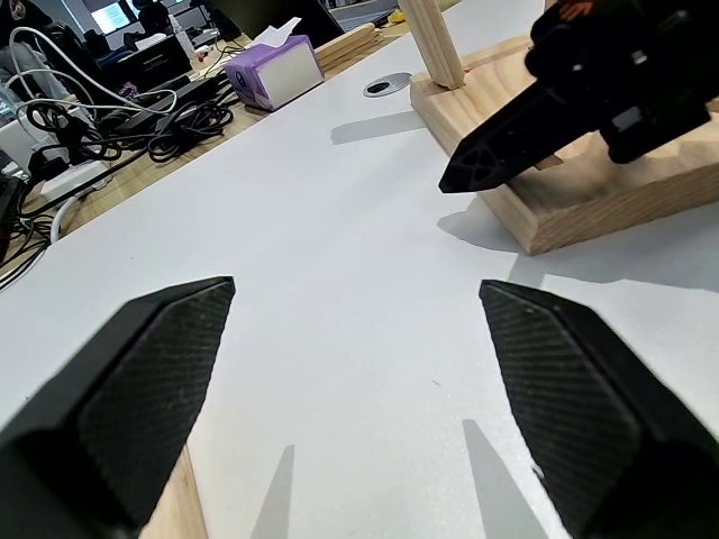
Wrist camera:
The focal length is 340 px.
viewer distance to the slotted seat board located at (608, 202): 164 millimeters.
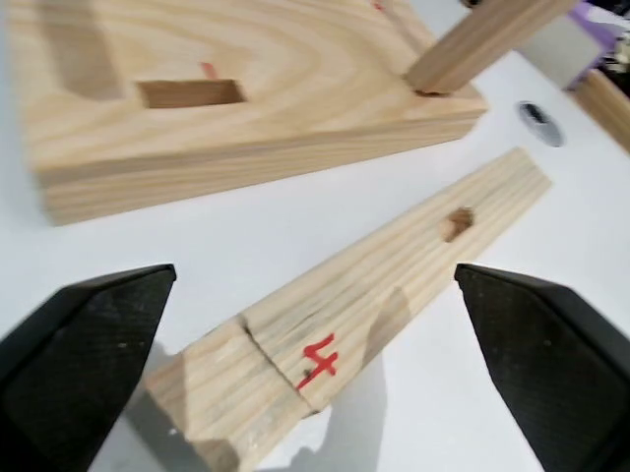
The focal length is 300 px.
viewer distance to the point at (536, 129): 327 millimeters.
